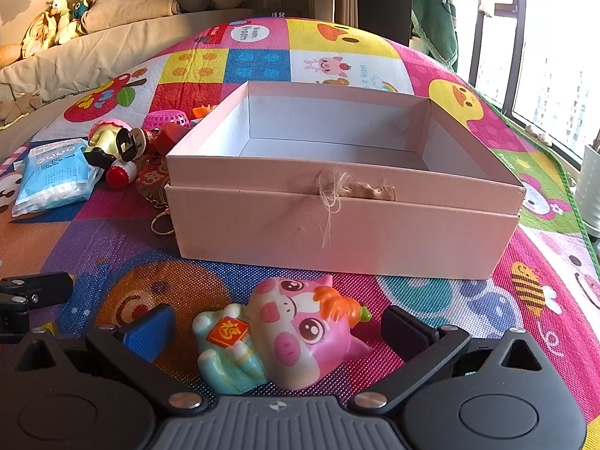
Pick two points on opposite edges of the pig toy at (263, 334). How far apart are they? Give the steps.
Real size ≈ 6.1 cm
Opposite edges: (196, 339), (350, 329)
Size in the image = √((350 - 196)² + (339 - 329)²) = 154 px
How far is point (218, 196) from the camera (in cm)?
15.4
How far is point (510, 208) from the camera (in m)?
0.136
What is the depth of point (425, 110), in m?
0.282
